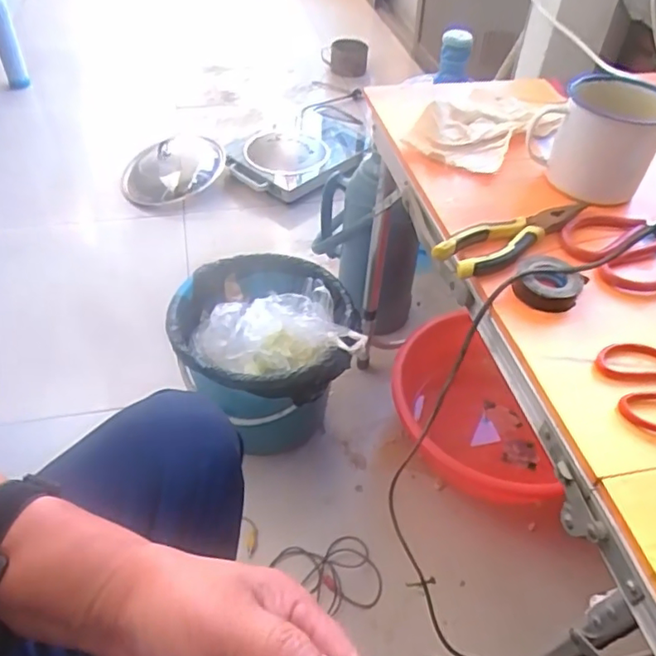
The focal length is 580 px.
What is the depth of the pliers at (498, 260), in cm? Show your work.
Edges: (432, 257), (587, 205)
Actual size across the line of sight ≈ 15.5 cm
Size in pixels = √((587 − 432)² + (257 − 205)²) = 163 px
Distance from the camera = focal length × actual size ÷ size in pixels = 580 × 15.5 ÷ 163 = 55.2 cm
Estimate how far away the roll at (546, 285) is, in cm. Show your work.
Edges: (517, 266), (577, 298)
Actual size across the line of sight ≈ 5.9 cm
Size in pixels = √((577 − 517)² + (298 − 266)²) = 68 px
Distance from the camera = focal length × actual size ÷ size in pixels = 580 × 5.9 ÷ 68 = 50.3 cm
